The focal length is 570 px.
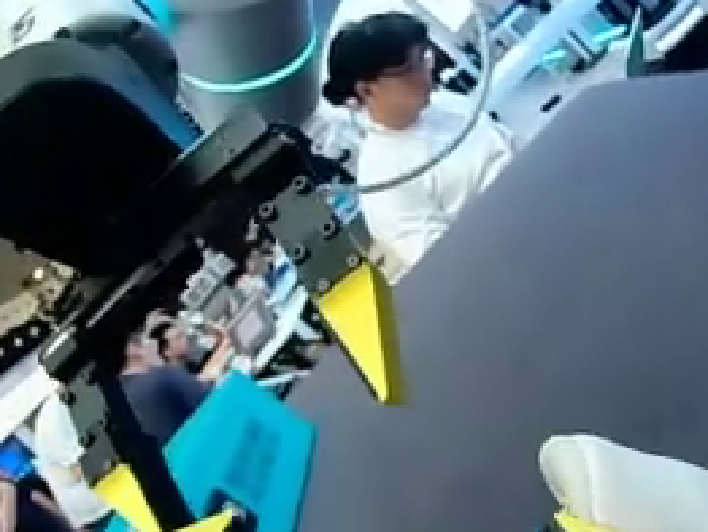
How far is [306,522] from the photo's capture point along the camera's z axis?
53.6cm

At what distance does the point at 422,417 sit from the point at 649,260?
24.7 centimetres

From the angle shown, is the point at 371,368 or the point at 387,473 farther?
the point at 387,473

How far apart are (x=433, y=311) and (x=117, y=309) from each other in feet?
1.763

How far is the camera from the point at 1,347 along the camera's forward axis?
6486mm

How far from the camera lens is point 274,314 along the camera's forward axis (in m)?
2.454

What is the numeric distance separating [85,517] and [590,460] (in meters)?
2.726

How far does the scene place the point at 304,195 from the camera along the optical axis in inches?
7.31

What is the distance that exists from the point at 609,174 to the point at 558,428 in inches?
12.70

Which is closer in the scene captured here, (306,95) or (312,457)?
(306,95)

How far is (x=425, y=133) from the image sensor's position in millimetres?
1386

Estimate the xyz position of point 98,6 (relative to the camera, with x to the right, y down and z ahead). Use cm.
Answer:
(-12.0, -12.1, 22.7)

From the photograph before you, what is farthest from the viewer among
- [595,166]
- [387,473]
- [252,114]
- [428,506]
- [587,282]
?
[595,166]

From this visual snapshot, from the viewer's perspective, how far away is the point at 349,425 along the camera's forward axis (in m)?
0.648

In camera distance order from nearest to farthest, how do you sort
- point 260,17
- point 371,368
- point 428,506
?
point 371,368 → point 260,17 → point 428,506

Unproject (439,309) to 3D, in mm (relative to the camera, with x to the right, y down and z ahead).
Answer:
(104, 53, 691)

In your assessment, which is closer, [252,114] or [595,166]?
[252,114]

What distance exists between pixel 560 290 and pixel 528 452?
17.2 centimetres

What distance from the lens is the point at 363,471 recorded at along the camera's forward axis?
52.2 cm

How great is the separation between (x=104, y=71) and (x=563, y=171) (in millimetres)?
608

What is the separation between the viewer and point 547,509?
278 millimetres

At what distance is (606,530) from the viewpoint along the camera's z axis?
0.088 metres

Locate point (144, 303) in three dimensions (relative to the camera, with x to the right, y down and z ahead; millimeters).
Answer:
(-82, 14, 212)
